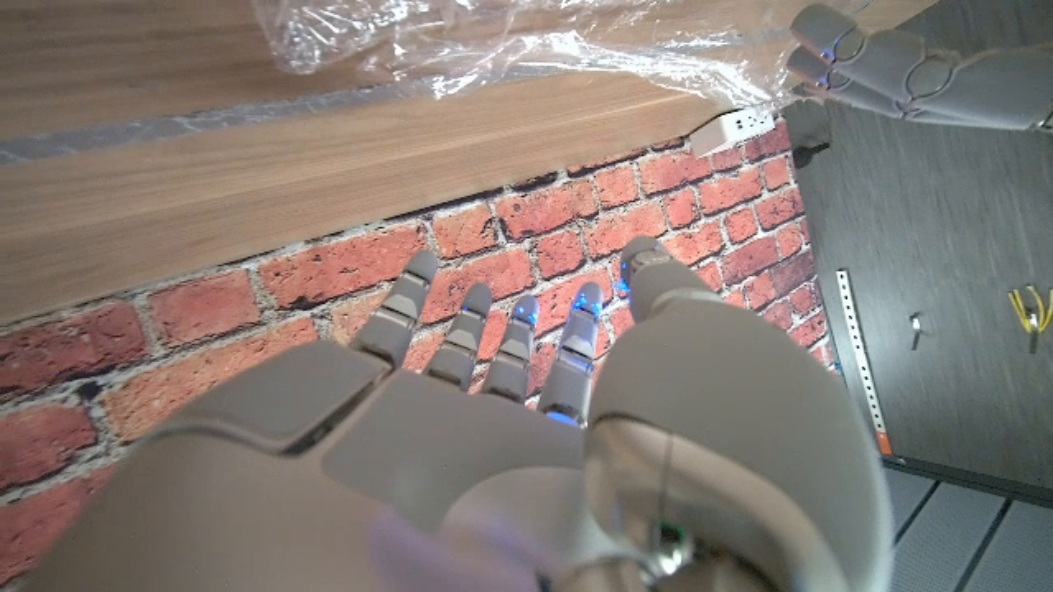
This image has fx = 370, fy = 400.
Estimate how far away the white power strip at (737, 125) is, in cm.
67.0
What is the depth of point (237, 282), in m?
0.401
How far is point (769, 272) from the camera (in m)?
0.783
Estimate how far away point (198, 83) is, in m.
0.164
